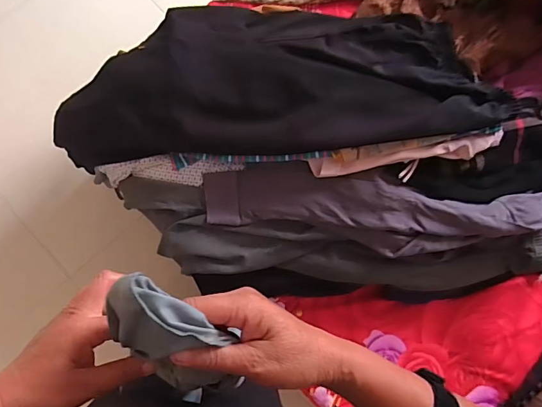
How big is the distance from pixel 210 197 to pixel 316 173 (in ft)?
0.674

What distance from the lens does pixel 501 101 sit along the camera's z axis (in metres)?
0.791

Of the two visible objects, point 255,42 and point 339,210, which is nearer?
point 339,210

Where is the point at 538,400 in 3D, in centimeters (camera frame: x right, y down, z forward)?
(48.8, 36.8, 85.4)

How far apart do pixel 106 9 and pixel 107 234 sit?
0.771m

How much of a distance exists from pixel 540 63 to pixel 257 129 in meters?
0.584

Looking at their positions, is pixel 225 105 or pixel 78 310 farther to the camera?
pixel 225 105

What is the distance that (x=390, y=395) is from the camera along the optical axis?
305mm

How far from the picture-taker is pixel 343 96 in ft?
2.466

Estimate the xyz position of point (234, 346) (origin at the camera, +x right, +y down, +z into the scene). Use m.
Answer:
(-0.027, 0.100, 0.288)

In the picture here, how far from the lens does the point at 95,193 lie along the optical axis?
1.252 m

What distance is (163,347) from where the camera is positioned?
28.1 centimetres

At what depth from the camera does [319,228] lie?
790 mm

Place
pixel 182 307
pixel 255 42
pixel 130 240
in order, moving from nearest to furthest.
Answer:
pixel 182 307 < pixel 255 42 < pixel 130 240

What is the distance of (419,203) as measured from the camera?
76.6cm

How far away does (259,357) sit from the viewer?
28.6 cm

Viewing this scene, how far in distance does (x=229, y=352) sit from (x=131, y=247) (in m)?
1.048

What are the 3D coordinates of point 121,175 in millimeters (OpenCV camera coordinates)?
(-316, -57, 845)

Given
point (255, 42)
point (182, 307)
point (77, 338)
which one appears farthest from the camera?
point (255, 42)

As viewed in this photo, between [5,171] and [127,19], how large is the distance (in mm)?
648

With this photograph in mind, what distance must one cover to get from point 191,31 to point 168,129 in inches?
9.02

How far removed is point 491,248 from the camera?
0.820 metres

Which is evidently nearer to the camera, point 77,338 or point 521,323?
point 77,338
